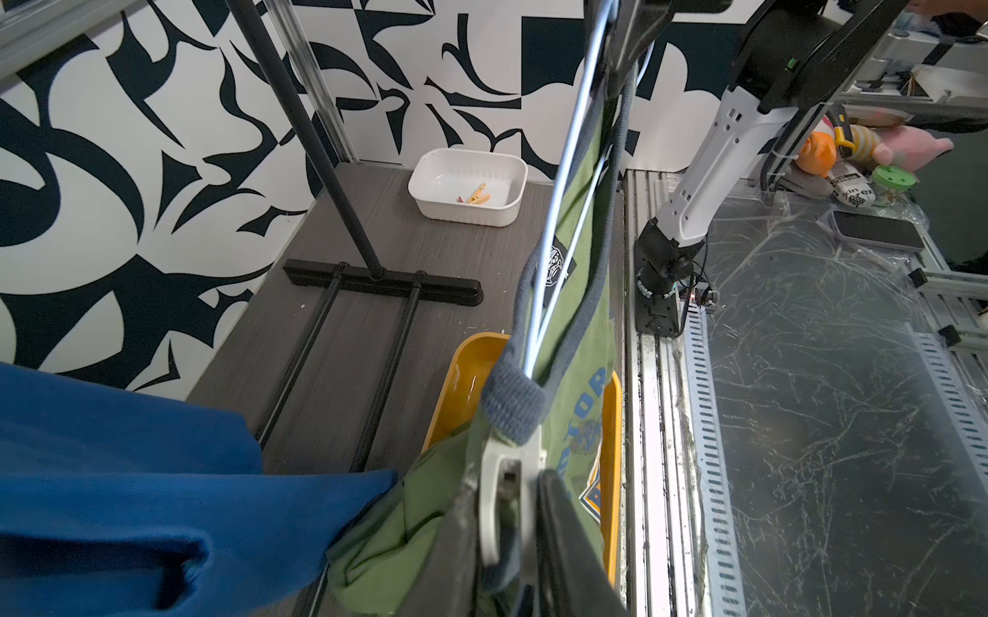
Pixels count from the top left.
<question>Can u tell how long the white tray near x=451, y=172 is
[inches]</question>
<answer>9.8 inches</answer>
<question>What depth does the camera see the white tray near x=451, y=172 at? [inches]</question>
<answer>32.3 inches</answer>
